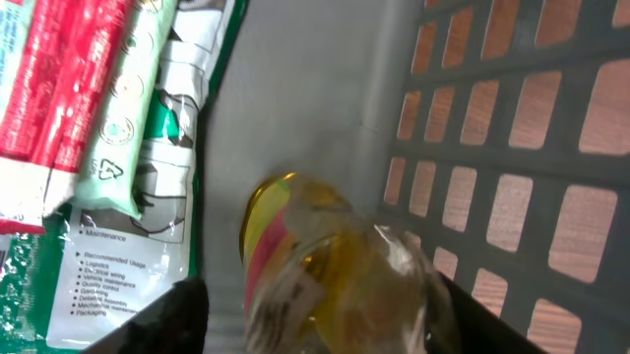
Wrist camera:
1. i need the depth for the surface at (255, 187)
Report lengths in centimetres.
approximately 18.3 centimetres
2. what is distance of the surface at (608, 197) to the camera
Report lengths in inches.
approximately 3.6 inches
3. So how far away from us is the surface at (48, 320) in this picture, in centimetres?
approximately 15.1 centimetres
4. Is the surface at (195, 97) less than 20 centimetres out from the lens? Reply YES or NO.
YES
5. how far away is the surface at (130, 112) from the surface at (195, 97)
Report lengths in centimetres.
approximately 2.9 centimetres
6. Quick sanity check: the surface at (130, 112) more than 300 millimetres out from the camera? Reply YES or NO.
NO
